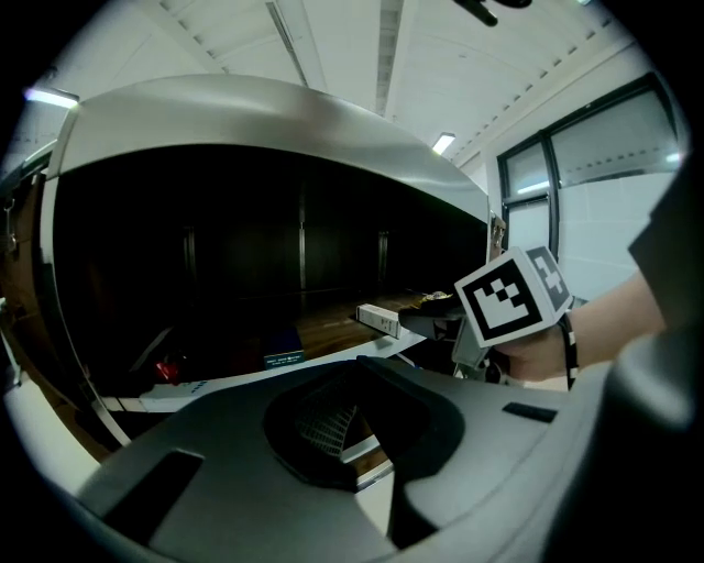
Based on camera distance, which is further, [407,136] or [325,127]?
[407,136]

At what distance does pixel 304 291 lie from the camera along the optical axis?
571 millimetres

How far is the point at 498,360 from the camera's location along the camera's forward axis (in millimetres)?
133

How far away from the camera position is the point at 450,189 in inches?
8.91

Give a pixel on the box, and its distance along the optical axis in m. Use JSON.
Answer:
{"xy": [378, 319], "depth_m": 0.288}

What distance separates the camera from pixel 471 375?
0.154 metres

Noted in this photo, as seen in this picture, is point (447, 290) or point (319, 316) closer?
point (319, 316)

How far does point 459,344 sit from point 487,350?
3.0cm

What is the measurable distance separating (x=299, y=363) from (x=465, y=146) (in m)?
4.028

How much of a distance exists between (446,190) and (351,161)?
0.557 feet

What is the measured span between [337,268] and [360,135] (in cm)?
51.5

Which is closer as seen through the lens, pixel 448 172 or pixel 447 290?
pixel 448 172

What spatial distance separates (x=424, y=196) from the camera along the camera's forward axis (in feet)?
0.696

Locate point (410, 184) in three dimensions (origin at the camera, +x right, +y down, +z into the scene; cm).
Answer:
(6.9, -11.7, 17.9)

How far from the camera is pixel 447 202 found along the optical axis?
22.8 centimetres

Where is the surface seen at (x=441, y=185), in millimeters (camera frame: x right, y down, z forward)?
(131, -143, 212)

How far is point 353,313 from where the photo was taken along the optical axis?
375 millimetres

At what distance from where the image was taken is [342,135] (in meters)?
0.126
